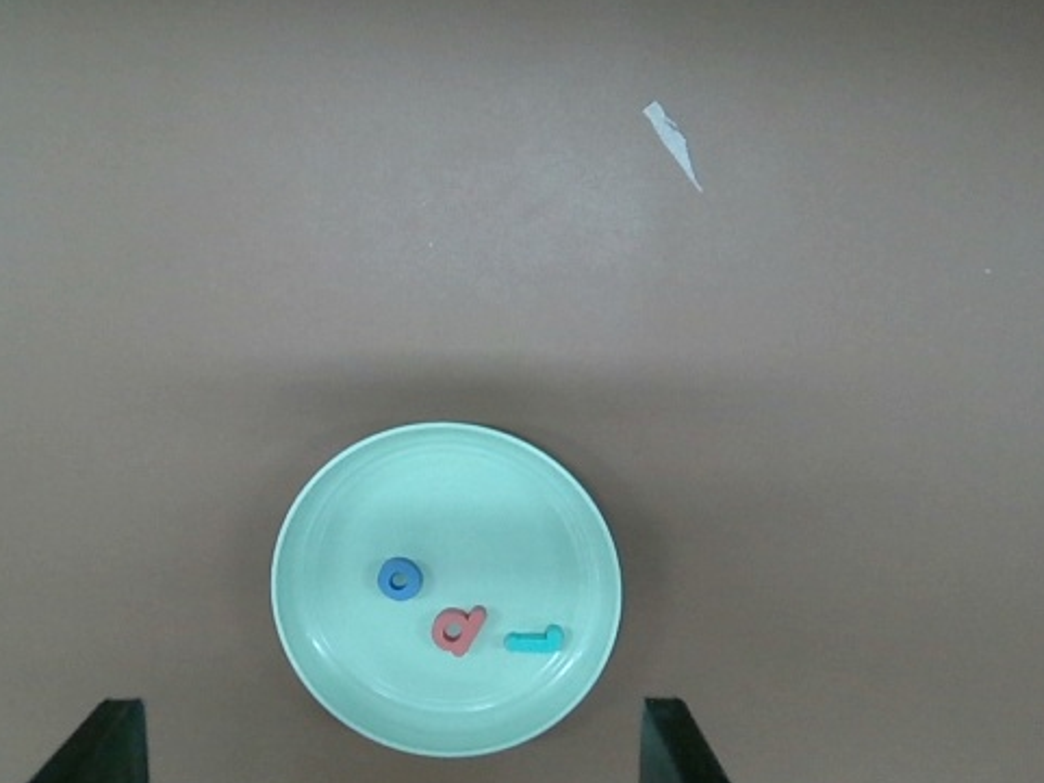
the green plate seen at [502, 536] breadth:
19.6 cm
